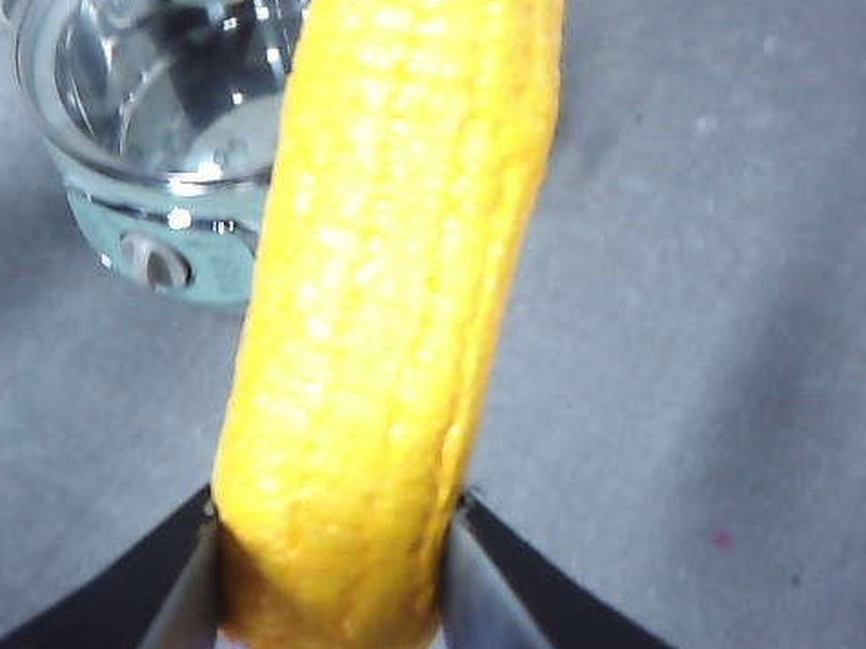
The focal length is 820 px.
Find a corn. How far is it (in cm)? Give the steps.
Position in the image: (393, 259)
Opposite edges: (258, 263), (503, 310)
Span in pixels = √((503 − 258)² + (310 − 263)²) = 249 px
True span ≈ 3.4 cm
Depth = focal length × true span ÷ span in pixels = 820 × 3.4 ÷ 249 = 11.2 cm
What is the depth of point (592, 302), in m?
0.481
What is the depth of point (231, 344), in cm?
49.7
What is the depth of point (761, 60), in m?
0.546
